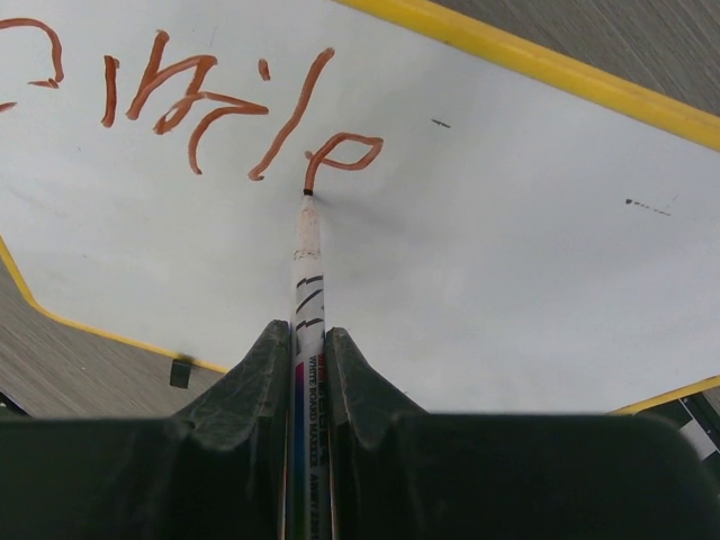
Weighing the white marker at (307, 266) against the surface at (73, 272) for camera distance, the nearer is the white marker at (307, 266).
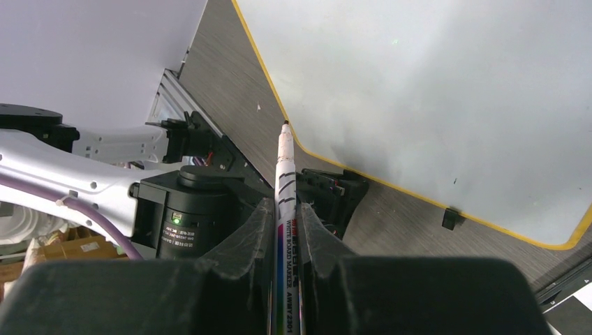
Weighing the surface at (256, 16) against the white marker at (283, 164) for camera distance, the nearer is the white marker at (283, 164).
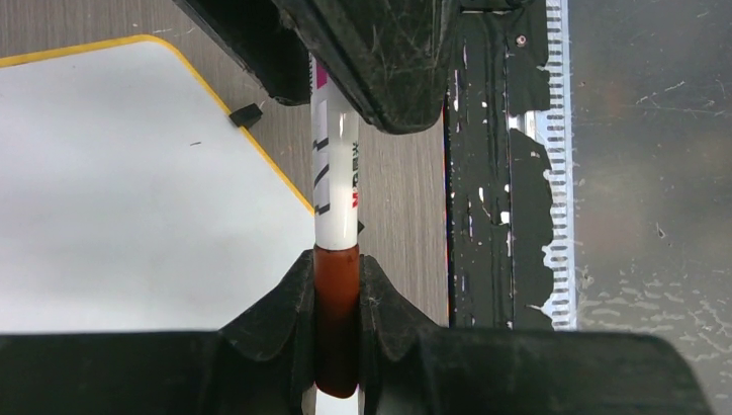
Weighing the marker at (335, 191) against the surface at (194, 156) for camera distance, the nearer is the marker at (335, 191).
